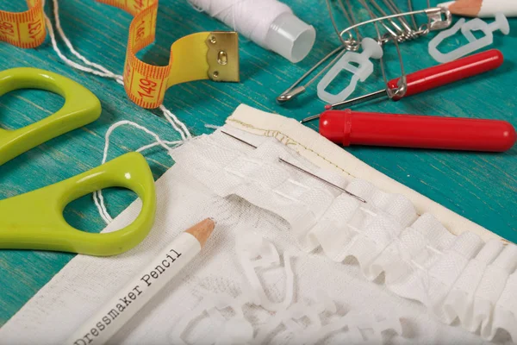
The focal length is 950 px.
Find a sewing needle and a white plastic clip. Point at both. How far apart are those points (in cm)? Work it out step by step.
Sewing needle: pixel (300, 168), depth ≈ 28.9 cm
White plastic clip: pixel (469, 36), depth ≈ 34.1 cm
Offset in the image plane ≈ 7.9 cm
Depth offset = 34.1 − 28.9 = 5.2 cm
Straight-line distance = √(offset in the image plane² + depth offset²) = √(7.9² + 5.2²) = 9.5 cm
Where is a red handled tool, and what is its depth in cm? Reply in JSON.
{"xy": [432, 78], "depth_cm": 32.1}
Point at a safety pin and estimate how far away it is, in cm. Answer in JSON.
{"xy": [382, 40], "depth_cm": 33.6}
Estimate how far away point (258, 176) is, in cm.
28.4
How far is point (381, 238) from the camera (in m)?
0.272
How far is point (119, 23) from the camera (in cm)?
33.6
